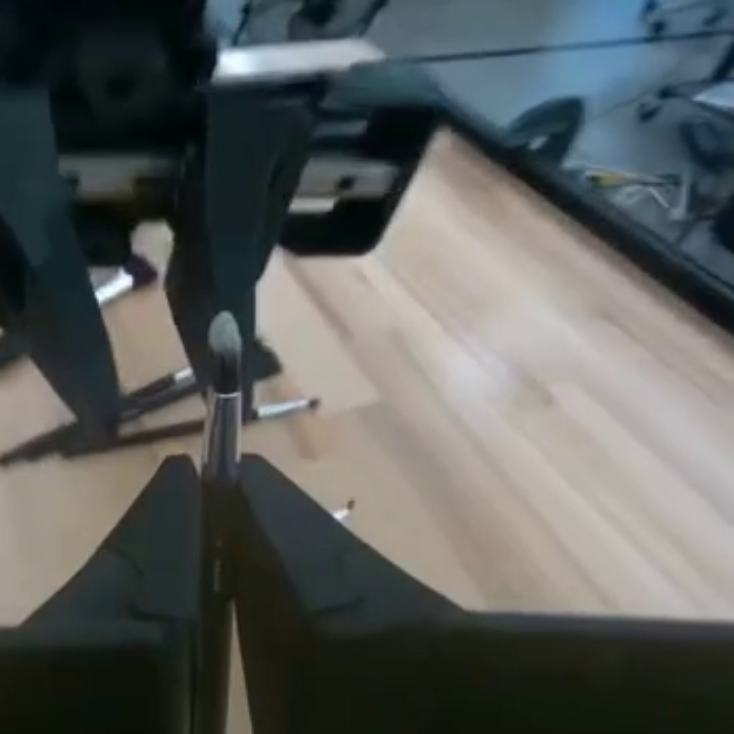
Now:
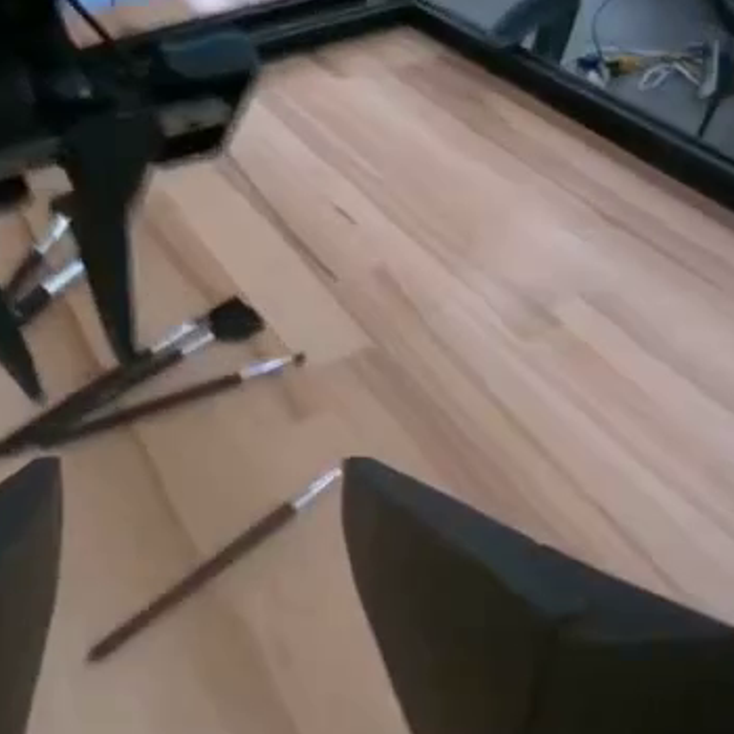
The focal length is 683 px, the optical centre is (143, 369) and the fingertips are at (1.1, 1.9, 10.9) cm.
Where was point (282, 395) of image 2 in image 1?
[296, 435]
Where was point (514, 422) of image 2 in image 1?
[511, 488]
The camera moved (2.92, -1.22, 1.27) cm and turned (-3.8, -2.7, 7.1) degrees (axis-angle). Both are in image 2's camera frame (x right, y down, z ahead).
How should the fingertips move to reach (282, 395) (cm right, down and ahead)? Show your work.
In image 1: (296, 435)
Lens distortion: small
Corrected for the turn = (296, 435) rotated by (3.8, 2.7, -7.1) degrees = (334, 369)
Parallax in x = 334 - 282 = 52 px
Pixels from centre = 334 - 143 = 191 px
Depth = (focal length * move right - pixels from centre * move ahead) / parallax = (683 * 2.92 - 191 * 1.27) / 52 = (1994.36 - 242.57) / 52 = 1751.79 / 52 = 33.7 cm
Right of the camera = (x - centre x) * depth / focal length = (282 - 143) * 33.7 / 683 = 6.9 cm
Down from the camera = (y - centre y) * depth / focal length = (395 - 369) * 33.7 / 683 = 1.3 cm
Offset = (right, down, depth) - fingertips = (6.9, 1.3, 33.7) - (1.1, 1.9, 10.9) = (5.8, -0.6, 22.8) cm
Is that point where the fingertips would close? no
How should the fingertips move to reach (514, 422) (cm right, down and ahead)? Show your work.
In image 1: (511, 488)
Lens distortion: small
Corrected for the turn = (511, 488) rotated by (3.8, 2.7, -7.1) degrees = (560, 395)
Parallax in x = 560 - 514 = 46 px
Pixels from centre = 560 - 143 = 417 px
Depth = (focal length * move right - pixels from centre * move ahead) / parallax = (683 * 2.92 - 417 * 1.27) / 46 = (1994.36 - 529.59) / 46 = 1464.77 / 46 = 31.8 cm
Right of the camera ≈ 17.5 cm
Down from the camera ≈ 2.5 cm
Offset = (right, down, depth) - fingertips = (17.5, 2.5, 31.8) - (1.1, 1.9, 10.9) = (16.4, 0.6, 20.9) cm
Is that point where the fingertips would close? no
